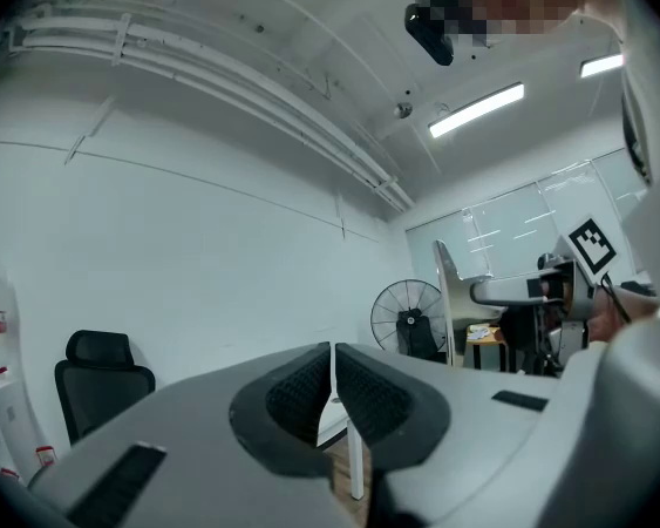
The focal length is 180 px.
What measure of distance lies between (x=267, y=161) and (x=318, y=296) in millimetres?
1314

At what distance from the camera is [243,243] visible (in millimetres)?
1119

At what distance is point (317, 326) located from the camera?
4.520 feet

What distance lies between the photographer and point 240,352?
3.084 ft

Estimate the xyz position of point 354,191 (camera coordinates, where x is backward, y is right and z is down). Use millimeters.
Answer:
(-2440, 360, -1053)

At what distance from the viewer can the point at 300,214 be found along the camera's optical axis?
5.135 feet

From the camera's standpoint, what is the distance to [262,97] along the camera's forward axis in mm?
942

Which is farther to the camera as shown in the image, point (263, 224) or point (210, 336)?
point (263, 224)

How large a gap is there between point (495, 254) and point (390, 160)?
1898 mm

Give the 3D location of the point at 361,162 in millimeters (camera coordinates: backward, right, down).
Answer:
(-1755, 350, -1119)

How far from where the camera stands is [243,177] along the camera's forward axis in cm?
122.3

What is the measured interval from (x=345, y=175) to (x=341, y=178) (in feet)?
0.529

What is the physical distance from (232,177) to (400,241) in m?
2.484

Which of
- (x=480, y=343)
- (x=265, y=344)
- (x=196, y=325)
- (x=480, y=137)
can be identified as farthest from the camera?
(x=480, y=137)

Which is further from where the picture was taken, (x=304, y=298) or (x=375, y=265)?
(x=375, y=265)

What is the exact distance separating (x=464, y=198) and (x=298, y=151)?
2370mm

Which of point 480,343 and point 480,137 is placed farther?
point 480,137

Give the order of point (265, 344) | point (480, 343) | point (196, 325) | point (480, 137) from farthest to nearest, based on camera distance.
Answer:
point (480, 137) → point (480, 343) → point (265, 344) → point (196, 325)

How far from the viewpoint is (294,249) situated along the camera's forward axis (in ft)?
4.678

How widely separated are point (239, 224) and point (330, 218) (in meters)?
0.981

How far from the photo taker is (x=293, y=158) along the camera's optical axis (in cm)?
170.4

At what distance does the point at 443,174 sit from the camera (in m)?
2.302

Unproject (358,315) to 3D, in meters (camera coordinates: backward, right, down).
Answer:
(-1.767, 0.285, 0.523)
